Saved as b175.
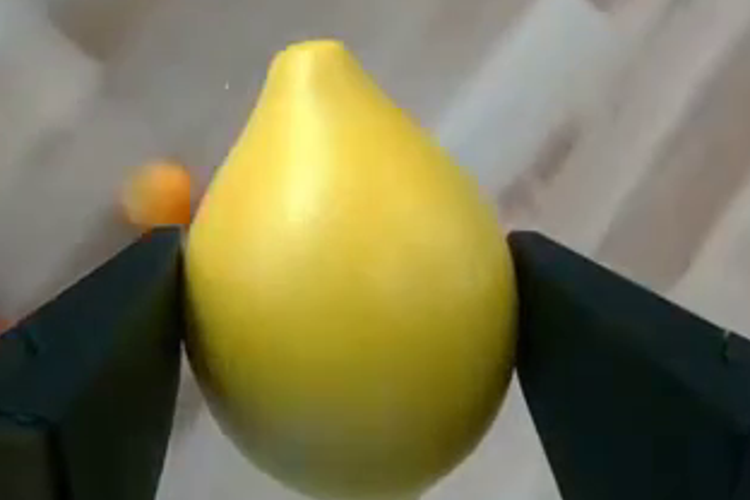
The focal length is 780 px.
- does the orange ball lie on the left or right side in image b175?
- Left
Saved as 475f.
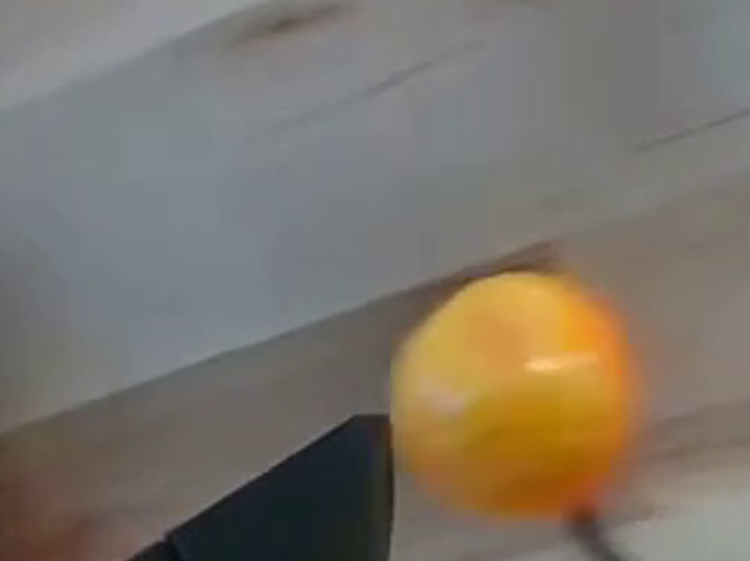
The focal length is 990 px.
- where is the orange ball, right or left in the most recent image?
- Right
